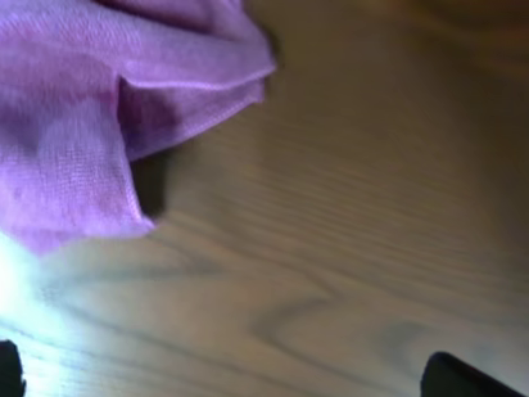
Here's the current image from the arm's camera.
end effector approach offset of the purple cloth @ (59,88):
7 in.
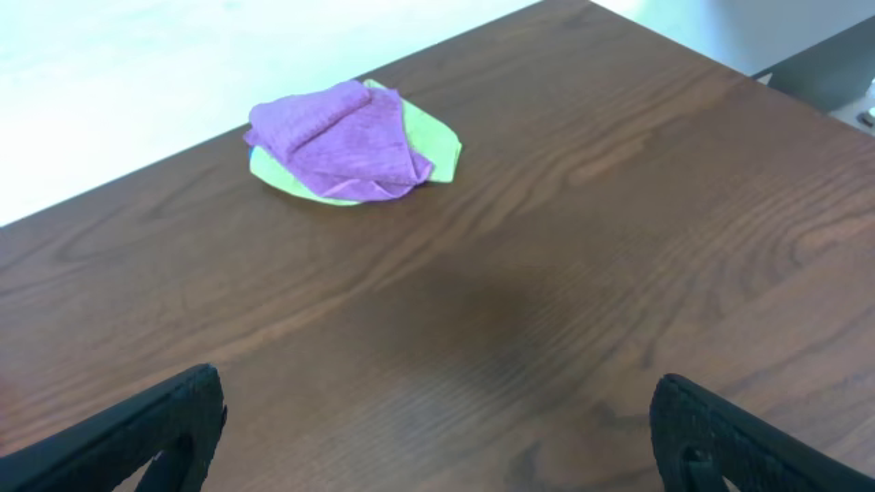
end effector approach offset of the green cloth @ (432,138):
16 in.
